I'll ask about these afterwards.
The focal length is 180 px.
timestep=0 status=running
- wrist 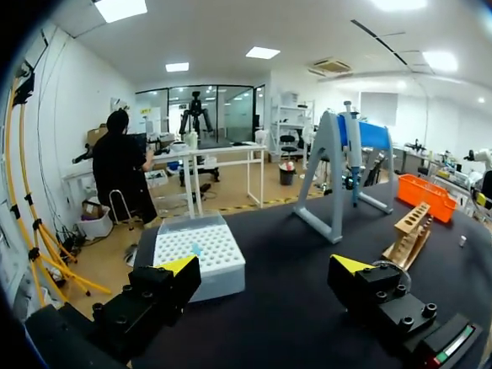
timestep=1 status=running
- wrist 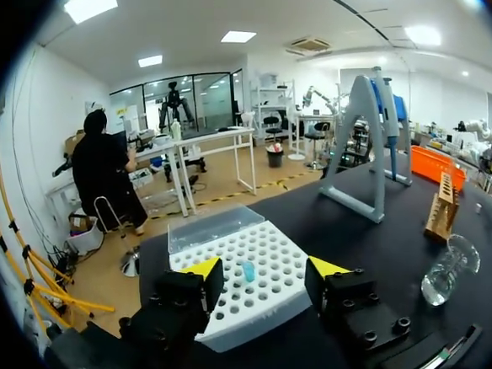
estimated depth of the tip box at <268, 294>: 0.13 m.
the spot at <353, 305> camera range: 0.05 m.
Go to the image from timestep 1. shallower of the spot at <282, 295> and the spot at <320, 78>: The spot at <282, 295>.
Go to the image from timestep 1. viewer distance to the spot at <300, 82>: 4.77 m.
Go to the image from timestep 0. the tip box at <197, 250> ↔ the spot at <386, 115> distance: 6.43 m.
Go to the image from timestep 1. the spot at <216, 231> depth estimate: 0.27 m.
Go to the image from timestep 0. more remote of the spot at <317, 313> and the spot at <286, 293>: The spot at <286, 293>.
